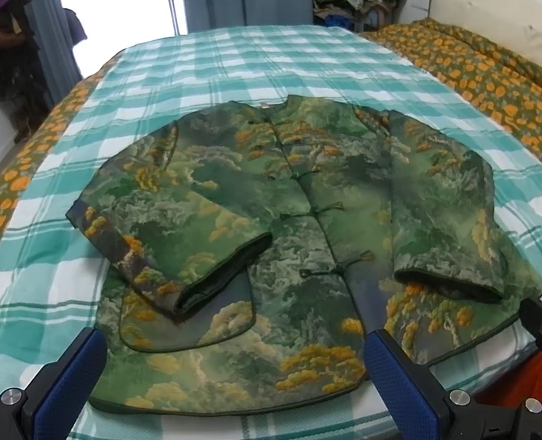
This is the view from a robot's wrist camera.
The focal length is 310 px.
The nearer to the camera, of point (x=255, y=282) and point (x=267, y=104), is point (x=255, y=282).
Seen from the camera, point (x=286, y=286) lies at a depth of 11.3 inches.
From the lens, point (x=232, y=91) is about 28.7 inches away.
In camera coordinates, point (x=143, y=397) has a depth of 8.4 inches.
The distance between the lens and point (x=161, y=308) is 10.8 inches.
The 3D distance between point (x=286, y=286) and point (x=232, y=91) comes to 23.7 inches.
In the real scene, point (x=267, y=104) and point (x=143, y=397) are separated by 24.5 inches, point to point.
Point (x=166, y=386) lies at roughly 8.8 inches from the camera.
